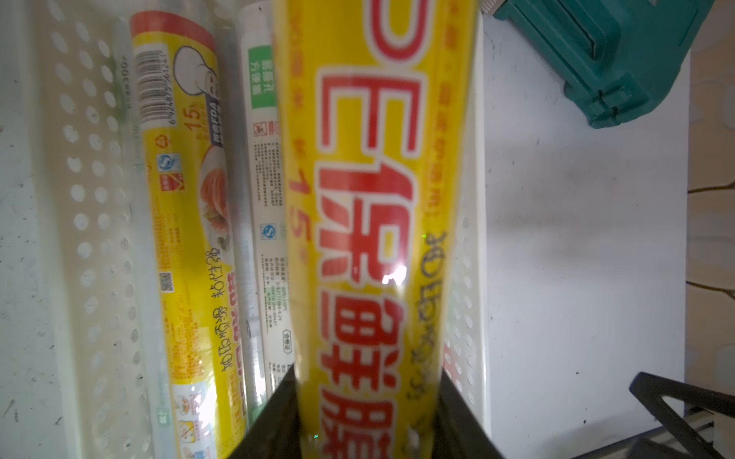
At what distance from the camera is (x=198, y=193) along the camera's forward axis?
143 mm

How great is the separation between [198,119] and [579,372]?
458 mm

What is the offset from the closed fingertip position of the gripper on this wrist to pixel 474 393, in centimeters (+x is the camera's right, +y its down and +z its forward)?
(8.7, 7.4, 11.1)

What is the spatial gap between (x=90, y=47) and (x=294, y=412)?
21.5cm

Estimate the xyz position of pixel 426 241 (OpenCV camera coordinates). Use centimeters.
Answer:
(1.3, 0.3, 5.5)

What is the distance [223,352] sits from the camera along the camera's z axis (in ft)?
0.505

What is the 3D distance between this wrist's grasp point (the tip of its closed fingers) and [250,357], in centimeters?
11.8

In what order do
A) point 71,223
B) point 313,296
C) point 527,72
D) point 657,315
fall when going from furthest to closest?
point 657,315 → point 527,72 → point 71,223 → point 313,296

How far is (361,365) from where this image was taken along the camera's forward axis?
0.058m

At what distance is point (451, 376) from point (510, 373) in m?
0.115

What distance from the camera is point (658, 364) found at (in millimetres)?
351

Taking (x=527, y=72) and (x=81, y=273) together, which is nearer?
(x=81, y=273)

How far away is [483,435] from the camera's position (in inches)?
2.45

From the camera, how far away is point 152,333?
180mm

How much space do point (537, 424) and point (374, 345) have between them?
1.238 feet

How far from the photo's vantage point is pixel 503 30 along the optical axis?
269 millimetres

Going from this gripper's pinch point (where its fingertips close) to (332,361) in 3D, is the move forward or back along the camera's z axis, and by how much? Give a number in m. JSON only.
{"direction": "back", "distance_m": 0.037}

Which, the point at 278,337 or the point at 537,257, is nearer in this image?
the point at 278,337

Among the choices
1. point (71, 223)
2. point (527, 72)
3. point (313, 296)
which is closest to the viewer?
point (313, 296)

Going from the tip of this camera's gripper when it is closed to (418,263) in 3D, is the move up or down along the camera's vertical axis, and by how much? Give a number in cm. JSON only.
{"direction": "up", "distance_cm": 4.3}

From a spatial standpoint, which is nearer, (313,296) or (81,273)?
(313,296)

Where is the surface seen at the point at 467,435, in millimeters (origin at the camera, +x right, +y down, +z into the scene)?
(24, 47, 62)

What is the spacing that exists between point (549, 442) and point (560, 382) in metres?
0.070

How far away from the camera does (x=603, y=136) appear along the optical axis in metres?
0.308

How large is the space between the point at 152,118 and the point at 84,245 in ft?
0.248

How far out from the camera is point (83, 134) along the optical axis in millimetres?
142

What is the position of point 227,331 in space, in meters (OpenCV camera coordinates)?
(-0.085, 0.059, 0.156)
